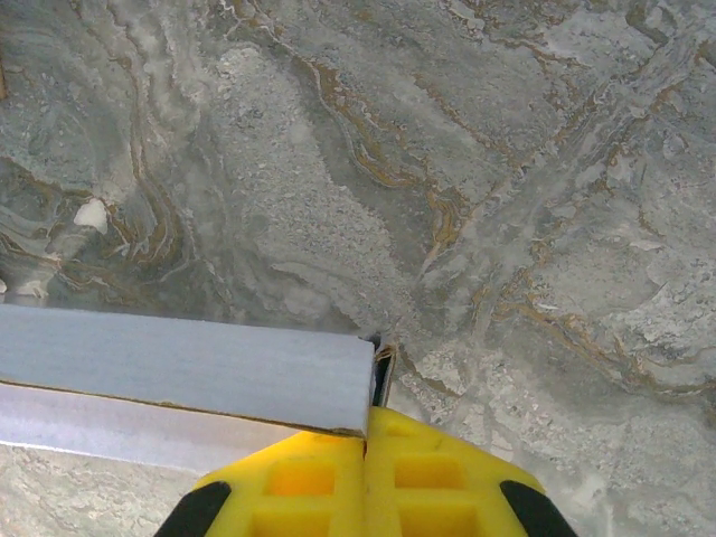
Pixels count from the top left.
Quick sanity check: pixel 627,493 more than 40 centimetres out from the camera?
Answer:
No.
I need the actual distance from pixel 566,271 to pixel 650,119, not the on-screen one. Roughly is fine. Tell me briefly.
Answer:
Pixel 650,119 lies at a distance from pixel 566,271 of about 9 centimetres.
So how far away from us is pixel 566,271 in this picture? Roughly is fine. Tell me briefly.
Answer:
The estimated depth of pixel 566,271 from the camera is 22 centimetres.
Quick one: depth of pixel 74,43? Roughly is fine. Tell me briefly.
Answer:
The camera is separated from pixel 74,43 by 26 centimetres.
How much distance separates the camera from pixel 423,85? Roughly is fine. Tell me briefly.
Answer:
The range from the camera to pixel 423,85 is 24 centimetres.
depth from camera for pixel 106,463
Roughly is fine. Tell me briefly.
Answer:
In this image, the depth of pixel 106,463 is roughly 24 centimetres.
